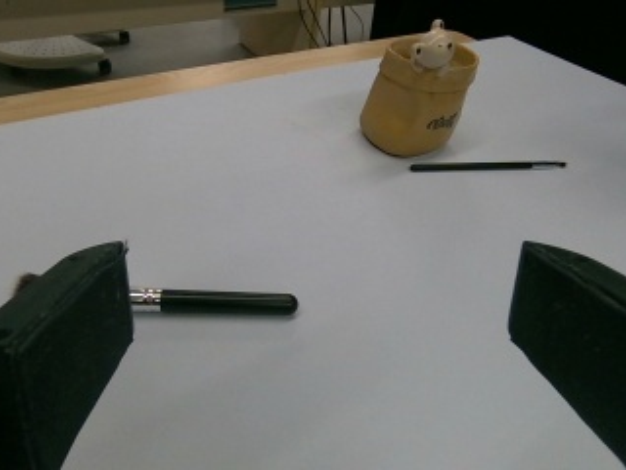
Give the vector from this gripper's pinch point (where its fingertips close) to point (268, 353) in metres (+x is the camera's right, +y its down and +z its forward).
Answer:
(-0.023, 0.054, 0.103)

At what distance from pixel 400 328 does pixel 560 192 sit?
0.217 m

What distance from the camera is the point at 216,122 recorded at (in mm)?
375

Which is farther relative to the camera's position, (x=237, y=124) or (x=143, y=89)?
(x=143, y=89)

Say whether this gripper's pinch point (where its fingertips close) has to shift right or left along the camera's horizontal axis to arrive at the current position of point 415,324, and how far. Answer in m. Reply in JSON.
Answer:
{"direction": "right", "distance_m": 0.057}

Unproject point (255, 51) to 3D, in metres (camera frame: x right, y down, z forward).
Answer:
(-0.278, -0.871, 1.989)

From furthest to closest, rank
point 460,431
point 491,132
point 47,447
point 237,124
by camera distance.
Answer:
point 491,132 > point 237,124 > point 460,431 > point 47,447

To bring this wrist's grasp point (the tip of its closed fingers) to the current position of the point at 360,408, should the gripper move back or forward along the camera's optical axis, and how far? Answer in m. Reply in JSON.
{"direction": "forward", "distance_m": 0.090}

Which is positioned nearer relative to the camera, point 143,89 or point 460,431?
point 460,431

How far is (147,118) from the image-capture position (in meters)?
0.365

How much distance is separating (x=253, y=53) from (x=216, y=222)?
6.357 ft

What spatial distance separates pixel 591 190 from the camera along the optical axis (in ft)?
1.227

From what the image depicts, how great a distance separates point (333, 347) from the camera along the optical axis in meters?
0.225

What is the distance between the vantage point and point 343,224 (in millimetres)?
298

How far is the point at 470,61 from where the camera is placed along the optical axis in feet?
1.169

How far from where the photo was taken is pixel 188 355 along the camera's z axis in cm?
20.8

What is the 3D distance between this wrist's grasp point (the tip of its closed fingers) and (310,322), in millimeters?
128

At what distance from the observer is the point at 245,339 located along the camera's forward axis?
0.220 metres

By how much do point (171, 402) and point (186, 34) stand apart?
2.244 metres

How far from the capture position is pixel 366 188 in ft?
1.088

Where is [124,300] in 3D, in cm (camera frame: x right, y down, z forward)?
(-4.0, 1.4, 8.6)

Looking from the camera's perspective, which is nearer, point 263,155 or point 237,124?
point 263,155

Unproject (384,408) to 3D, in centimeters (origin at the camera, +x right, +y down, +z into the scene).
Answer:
(3.3, 8.2, 20.5)

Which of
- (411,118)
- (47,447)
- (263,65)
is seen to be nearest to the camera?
(47,447)

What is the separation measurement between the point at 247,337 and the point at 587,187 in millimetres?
323

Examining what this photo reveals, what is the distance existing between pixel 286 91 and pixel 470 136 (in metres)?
0.187
